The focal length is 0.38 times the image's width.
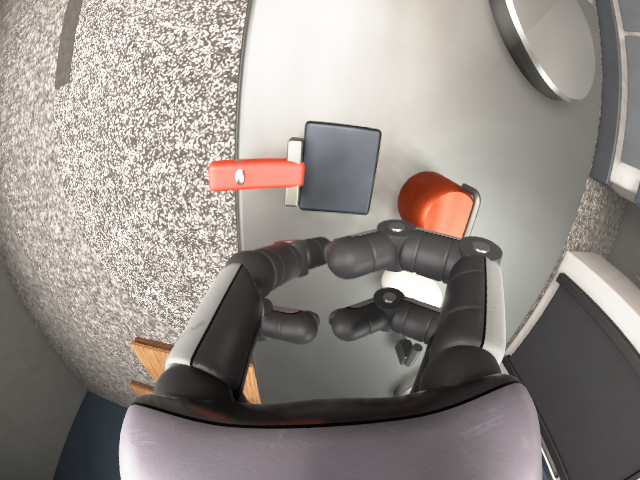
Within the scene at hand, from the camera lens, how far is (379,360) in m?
0.607

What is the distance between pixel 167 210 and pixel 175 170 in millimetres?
244

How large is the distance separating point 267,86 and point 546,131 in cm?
56.3

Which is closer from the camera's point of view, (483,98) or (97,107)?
(483,98)

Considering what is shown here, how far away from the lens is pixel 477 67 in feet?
0.917

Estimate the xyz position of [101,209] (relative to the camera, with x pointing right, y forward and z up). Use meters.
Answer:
(-1.424, 1.132, 0.199)

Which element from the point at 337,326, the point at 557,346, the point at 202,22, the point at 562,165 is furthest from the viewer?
the point at 557,346

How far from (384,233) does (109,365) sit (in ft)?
12.272

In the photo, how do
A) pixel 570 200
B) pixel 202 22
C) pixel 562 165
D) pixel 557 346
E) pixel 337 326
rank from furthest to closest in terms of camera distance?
1. pixel 557 346
2. pixel 202 22
3. pixel 570 200
4. pixel 562 165
5. pixel 337 326

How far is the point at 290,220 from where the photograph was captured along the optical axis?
399 millimetres

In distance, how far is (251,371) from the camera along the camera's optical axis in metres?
1.704

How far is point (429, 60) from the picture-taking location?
28.1cm

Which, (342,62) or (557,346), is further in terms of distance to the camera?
(557,346)

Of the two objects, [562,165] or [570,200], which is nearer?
[562,165]

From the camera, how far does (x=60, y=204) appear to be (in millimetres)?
1064

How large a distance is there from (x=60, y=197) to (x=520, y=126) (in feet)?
7.913

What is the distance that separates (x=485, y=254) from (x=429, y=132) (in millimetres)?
343

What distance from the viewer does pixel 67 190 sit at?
3.379 feet

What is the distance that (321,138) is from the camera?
25.6cm

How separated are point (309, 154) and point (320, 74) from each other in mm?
143

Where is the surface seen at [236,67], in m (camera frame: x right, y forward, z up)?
(-0.384, 0.881, 0.792)

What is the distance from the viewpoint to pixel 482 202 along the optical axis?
1.311ft

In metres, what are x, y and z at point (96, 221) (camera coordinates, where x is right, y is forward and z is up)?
(-1.521, 1.165, 0.126)
